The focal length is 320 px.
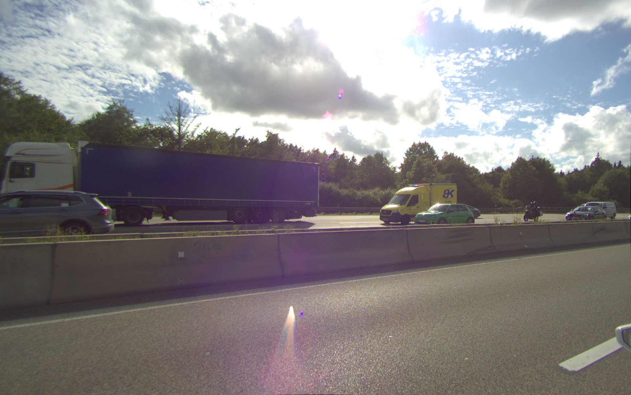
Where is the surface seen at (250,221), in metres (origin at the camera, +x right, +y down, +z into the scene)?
(-4.21, 1.27, 20.27)

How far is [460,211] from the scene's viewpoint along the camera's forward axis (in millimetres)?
19298

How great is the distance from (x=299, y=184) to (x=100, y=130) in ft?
119

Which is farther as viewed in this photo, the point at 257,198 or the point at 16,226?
the point at 257,198

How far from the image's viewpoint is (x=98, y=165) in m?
16.1

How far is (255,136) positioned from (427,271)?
2875 inches

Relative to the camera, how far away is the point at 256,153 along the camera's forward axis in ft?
205

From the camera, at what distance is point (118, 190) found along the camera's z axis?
1656 cm

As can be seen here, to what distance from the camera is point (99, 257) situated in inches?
194

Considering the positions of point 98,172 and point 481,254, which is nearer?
point 481,254

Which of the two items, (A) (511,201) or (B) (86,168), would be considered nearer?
(B) (86,168)

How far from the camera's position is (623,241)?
508 inches

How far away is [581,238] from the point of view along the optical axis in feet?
41.6

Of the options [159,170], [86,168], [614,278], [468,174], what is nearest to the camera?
[614,278]

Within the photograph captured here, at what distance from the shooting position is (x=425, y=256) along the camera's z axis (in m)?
8.26

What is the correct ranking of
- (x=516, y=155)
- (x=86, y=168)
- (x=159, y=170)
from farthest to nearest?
(x=516, y=155) > (x=159, y=170) > (x=86, y=168)

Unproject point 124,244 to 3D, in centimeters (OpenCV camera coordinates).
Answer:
(-304, 67, 509)

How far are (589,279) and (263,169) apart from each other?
17.1 meters

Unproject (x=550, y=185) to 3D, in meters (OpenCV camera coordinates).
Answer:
(50.32, -2.94, 69.84)

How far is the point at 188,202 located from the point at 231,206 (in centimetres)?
261

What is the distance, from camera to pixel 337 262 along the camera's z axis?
687 cm

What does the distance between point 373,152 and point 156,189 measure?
6411cm

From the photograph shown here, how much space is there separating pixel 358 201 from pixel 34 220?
1413 inches
